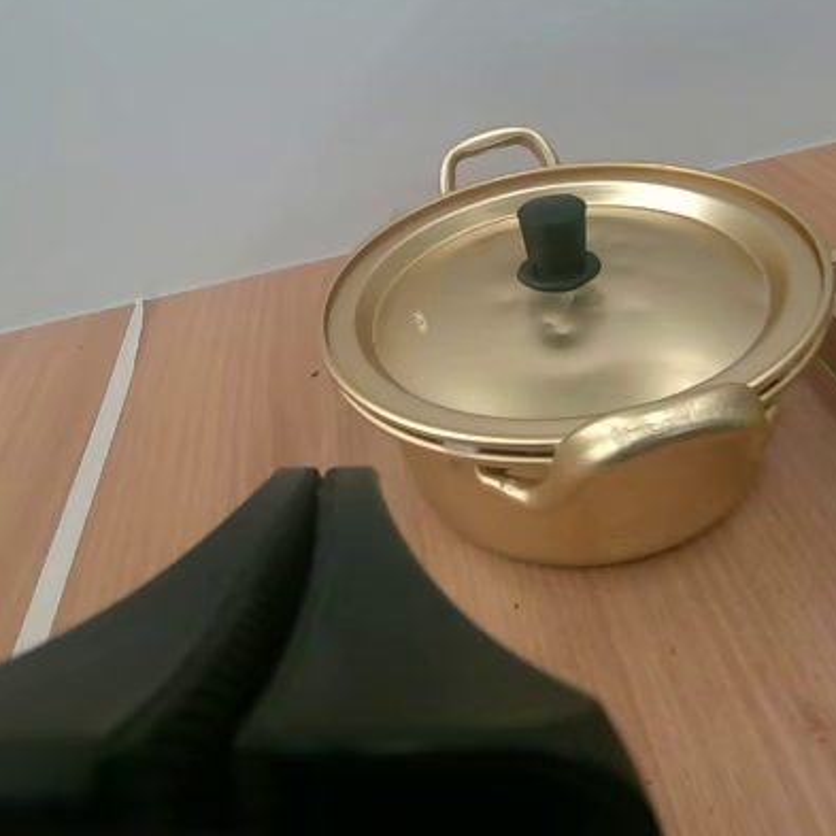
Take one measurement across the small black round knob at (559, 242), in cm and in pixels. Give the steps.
Actual span ≈ 3.2 cm
Endpoints: (559, 194), (559, 290)
Span in pixels = 290 − 194 = 96 px
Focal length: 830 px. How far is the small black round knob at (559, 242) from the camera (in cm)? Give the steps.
Distance from the camera = focal length × actual span / span in pixels = 830 × 3.2 / 96 = 27.7 cm
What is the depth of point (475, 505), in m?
0.26
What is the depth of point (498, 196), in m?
0.35
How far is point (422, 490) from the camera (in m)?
0.29
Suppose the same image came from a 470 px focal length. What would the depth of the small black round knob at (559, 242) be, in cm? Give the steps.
Distance from the camera = focal length × actual span / span in pixels = 470 × 3.2 / 96 = 15.7 cm
